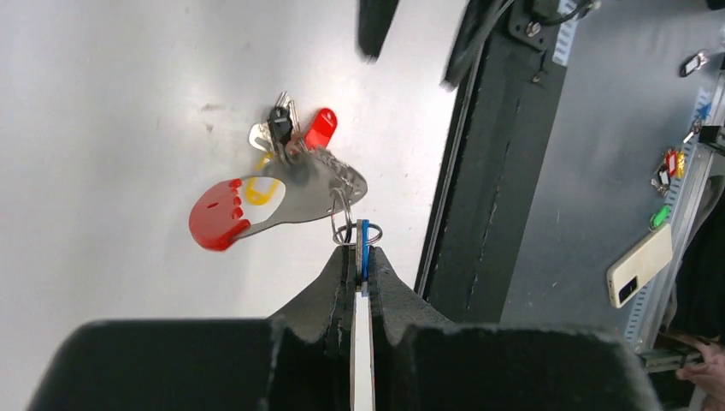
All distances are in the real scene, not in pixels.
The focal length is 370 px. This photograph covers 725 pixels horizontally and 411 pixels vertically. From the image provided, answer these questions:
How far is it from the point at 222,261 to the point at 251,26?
0.197 metres

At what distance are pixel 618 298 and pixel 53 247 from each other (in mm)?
740

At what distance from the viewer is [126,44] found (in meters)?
0.262

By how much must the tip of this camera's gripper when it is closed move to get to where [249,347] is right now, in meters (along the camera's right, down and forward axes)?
(-0.009, -0.006, -0.117)

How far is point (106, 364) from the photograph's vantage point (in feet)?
0.102

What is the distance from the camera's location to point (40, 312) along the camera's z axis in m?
0.271

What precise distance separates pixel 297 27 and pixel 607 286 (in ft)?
1.998

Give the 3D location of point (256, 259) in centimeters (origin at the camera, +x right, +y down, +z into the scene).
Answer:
(-10.1, 4.6, 33.6)

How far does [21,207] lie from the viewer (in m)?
0.254

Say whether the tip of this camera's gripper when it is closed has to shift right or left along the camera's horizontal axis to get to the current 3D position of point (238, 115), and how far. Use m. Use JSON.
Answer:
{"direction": "left", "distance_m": 0.105}

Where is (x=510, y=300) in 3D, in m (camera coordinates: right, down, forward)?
(0.195, 0.124, 0.502)

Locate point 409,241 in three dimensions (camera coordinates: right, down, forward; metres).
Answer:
(0.046, 0.035, 0.406)

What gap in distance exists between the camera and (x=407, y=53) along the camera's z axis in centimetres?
36.1

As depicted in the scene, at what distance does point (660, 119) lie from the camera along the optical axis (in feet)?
1.901

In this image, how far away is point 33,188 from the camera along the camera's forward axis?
0.837 ft

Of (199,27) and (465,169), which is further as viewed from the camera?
(465,169)

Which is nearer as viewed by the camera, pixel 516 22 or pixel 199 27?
pixel 199 27

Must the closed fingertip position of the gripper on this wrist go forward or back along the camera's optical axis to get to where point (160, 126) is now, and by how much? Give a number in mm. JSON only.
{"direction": "forward", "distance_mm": 132}

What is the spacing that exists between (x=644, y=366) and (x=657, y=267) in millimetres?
185

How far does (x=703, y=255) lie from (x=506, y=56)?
783 mm

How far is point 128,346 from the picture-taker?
32 millimetres

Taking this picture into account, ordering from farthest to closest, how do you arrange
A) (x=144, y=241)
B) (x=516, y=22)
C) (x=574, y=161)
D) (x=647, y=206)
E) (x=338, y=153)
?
(x=647, y=206)
(x=574, y=161)
(x=516, y=22)
(x=338, y=153)
(x=144, y=241)

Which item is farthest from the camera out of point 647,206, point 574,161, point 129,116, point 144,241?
point 647,206

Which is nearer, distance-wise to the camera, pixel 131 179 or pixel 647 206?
pixel 131 179

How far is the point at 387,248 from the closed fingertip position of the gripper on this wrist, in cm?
24.8

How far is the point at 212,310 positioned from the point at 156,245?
0.247 ft

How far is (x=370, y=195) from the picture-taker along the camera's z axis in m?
0.374
